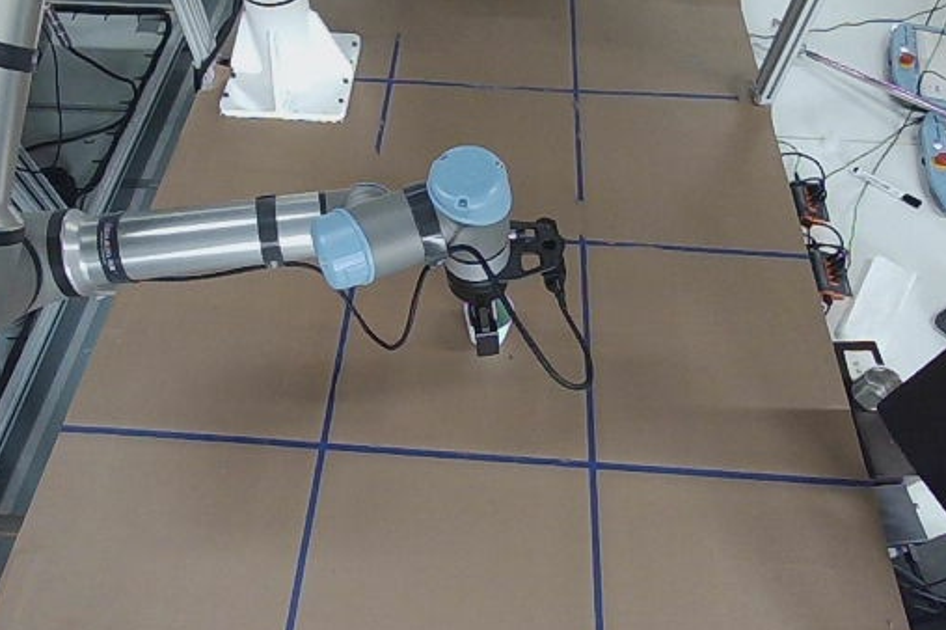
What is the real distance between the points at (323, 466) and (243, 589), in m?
0.186
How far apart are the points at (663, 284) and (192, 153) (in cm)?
93.1
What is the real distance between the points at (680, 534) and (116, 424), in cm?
84.2
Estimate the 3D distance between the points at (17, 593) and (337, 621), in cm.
42.8
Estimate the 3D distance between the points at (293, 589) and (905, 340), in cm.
112.0
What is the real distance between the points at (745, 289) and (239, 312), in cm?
86.4
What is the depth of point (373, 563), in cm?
93.2
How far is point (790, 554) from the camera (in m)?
0.938
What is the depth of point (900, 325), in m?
1.258
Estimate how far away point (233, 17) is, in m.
1.351
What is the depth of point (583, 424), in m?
1.044
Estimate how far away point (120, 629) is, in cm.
88.6
